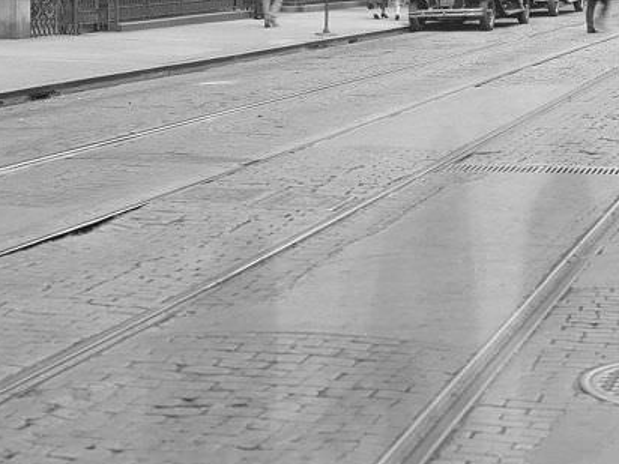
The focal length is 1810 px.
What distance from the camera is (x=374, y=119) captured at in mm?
17888

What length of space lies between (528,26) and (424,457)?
121ft

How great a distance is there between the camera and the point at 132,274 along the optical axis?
954 centimetres

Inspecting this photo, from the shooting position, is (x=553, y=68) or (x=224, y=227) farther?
(x=553, y=68)

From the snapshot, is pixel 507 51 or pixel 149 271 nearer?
pixel 149 271

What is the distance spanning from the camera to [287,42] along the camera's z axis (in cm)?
3178

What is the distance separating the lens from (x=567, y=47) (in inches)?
1226

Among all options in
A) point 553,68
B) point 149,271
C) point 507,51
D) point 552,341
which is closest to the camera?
point 552,341

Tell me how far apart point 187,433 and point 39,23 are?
26.6 metres

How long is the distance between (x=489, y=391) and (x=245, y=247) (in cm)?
359

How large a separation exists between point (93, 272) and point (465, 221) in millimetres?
2687

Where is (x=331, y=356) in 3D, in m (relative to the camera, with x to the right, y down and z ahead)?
(0.09, 0.52, 7.56)

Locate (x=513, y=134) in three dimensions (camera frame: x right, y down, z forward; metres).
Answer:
(1.85, -0.89, 16.43)

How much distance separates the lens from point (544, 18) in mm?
47780

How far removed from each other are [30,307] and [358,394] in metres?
2.32

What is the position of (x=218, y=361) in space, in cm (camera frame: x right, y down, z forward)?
(-38, 54, 750)

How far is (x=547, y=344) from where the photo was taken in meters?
7.81

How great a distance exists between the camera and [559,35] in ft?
119

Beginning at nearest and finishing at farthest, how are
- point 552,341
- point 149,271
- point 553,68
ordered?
point 552,341 < point 149,271 < point 553,68

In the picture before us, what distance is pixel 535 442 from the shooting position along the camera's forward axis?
624 cm

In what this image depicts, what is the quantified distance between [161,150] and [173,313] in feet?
22.9

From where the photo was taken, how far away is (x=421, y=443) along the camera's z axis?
20.4 feet
